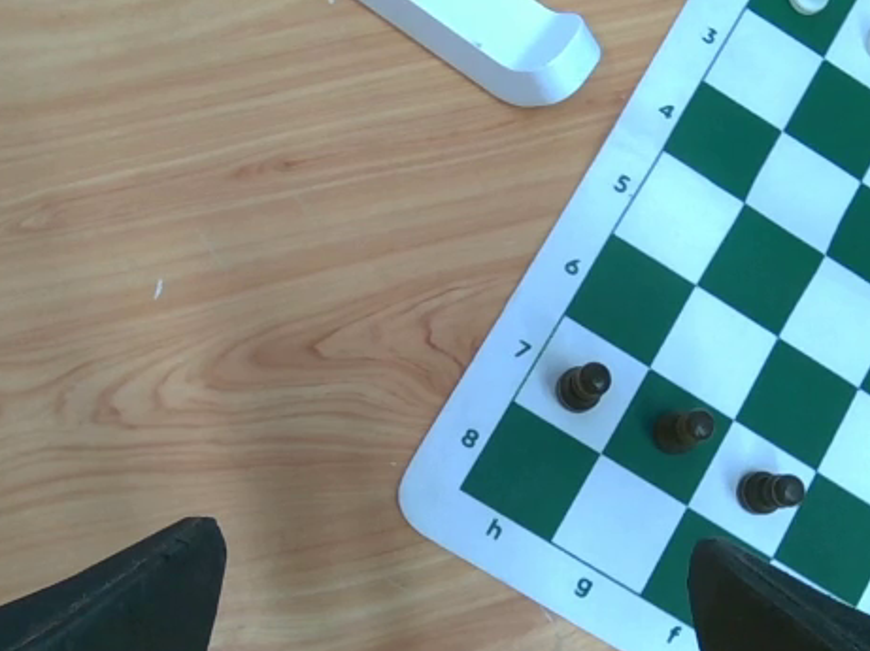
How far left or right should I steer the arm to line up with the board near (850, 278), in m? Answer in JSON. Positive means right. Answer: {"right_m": 0.150}
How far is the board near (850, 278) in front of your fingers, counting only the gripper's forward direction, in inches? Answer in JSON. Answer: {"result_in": 6.8}
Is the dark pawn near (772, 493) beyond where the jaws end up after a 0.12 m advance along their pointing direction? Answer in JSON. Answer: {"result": false}
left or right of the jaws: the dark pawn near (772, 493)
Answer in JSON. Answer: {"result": "right"}
